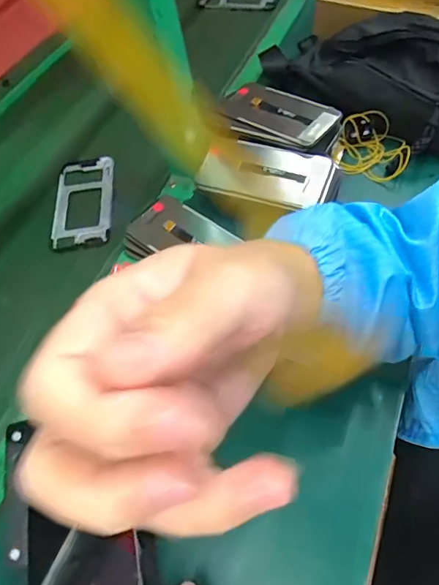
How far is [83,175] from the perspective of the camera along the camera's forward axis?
0.603 m

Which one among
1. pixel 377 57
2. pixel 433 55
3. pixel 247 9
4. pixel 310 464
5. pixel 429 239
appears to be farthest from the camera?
pixel 247 9

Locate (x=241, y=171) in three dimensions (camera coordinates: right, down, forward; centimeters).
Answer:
(2.7, -14.8, 50.9)

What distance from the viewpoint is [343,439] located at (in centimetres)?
40.3

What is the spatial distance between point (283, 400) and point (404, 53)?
0.452m

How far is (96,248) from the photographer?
0.536 metres

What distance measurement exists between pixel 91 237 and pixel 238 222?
193mm

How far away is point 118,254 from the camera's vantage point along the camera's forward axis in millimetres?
510

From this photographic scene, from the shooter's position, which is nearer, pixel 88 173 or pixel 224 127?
pixel 224 127

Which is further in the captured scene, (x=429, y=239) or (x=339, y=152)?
(x=339, y=152)

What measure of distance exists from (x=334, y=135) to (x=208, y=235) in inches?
8.52

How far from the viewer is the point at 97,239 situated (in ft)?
1.783

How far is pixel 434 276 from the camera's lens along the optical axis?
0.990ft

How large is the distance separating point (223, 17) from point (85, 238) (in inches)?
22.66

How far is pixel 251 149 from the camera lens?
1.692ft

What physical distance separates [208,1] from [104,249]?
0.595 metres

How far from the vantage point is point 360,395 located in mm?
411

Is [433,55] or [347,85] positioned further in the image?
[347,85]

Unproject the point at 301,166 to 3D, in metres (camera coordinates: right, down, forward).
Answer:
(0.098, -0.150, 0.489)

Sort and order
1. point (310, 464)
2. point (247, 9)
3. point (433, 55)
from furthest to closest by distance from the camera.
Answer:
1. point (247, 9)
2. point (433, 55)
3. point (310, 464)

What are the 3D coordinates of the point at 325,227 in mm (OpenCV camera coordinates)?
(68, -42, 263)

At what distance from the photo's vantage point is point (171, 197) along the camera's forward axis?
1.766 feet

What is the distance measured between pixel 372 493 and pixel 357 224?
0.261 metres
